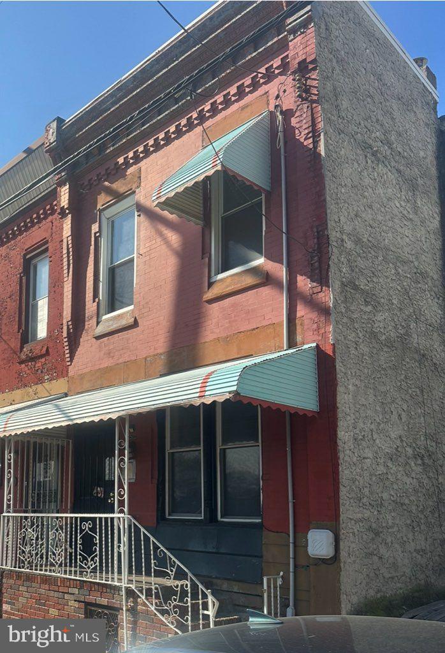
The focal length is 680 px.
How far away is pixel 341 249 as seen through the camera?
7668 millimetres

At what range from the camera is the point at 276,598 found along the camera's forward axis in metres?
6.98

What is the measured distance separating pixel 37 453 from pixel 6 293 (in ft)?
15.0

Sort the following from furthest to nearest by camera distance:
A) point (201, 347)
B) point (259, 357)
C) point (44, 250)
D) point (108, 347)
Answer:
point (44, 250)
point (108, 347)
point (201, 347)
point (259, 357)

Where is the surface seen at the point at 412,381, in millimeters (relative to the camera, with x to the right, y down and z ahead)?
(2381, 692, 8484)

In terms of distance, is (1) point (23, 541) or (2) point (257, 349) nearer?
(2) point (257, 349)

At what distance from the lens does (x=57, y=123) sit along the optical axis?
39.7 ft

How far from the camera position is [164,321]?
9367mm

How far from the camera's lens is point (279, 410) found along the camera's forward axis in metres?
7.44

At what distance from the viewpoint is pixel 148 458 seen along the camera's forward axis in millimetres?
9312

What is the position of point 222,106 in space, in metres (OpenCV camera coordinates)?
(0.00, -2.99, 9.20)

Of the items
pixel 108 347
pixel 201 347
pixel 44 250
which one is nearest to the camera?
pixel 201 347

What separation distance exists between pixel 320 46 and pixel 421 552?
241 inches

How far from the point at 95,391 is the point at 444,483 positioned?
5173mm

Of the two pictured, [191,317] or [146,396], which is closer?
[146,396]

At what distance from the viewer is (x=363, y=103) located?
29.0 feet

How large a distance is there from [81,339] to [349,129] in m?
5.43

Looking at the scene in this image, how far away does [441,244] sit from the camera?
9.99 meters

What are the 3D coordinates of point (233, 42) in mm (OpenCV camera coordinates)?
(150, -3809, 9062)

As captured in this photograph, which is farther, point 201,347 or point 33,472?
point 33,472

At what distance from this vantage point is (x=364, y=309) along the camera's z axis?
7816 millimetres

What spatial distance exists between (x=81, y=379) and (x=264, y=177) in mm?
4699

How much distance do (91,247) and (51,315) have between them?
164cm
